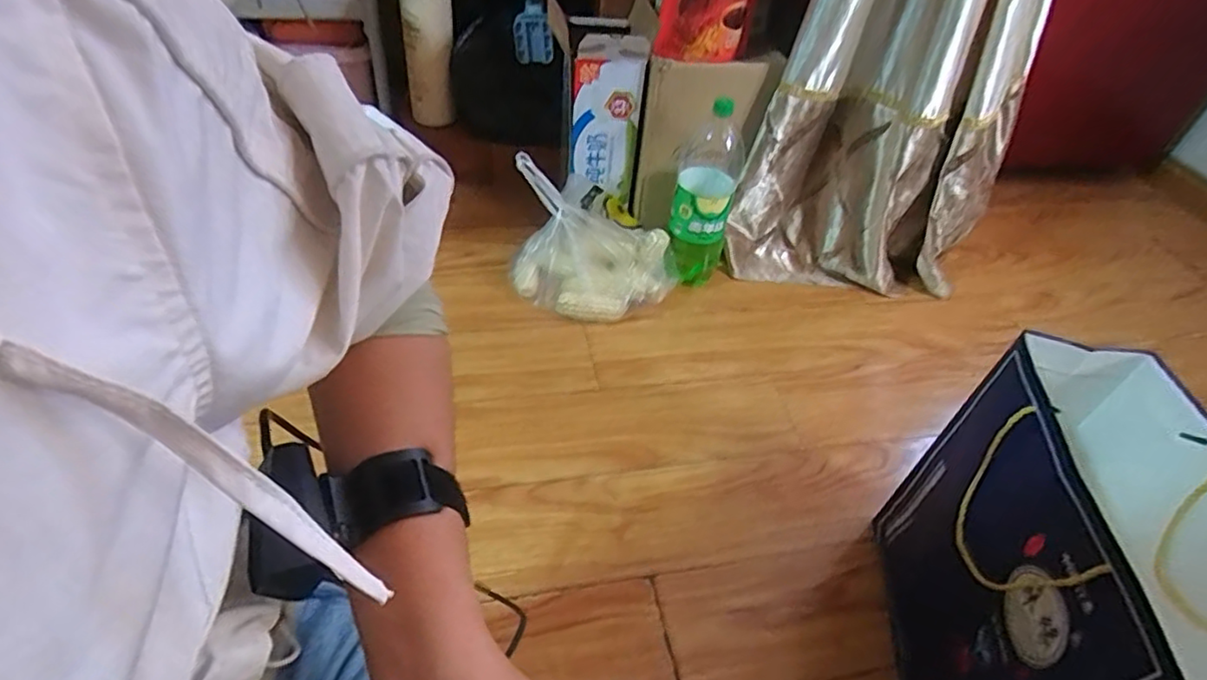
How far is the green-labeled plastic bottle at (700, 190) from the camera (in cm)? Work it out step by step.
Endpoints: (727, 96), (681, 283)
Physical size ≈ 32.8 cm
Apparent size = √((727 - 681)² + (283 - 96)²) = 193 px
Focal length ≈ 640 px
Distance from the camera = focal length · physical size / apparent size = 640 · 32.8 / 193 = 108.8 cm
